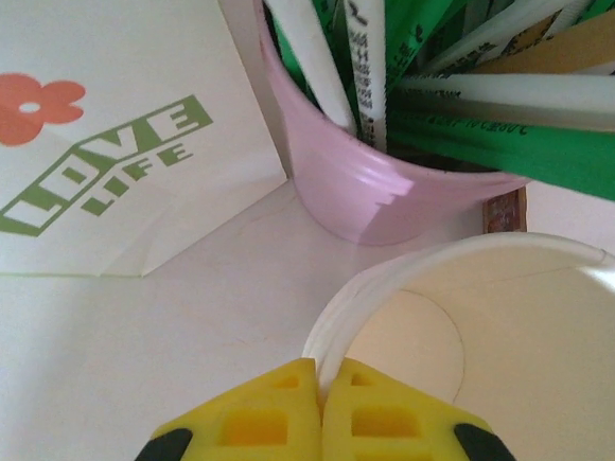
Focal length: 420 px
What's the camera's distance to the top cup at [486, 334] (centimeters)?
roughly 14.8 centimeters

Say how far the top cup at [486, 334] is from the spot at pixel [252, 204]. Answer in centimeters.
roughly 15.8 centimeters

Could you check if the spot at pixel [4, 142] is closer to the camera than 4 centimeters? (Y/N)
N

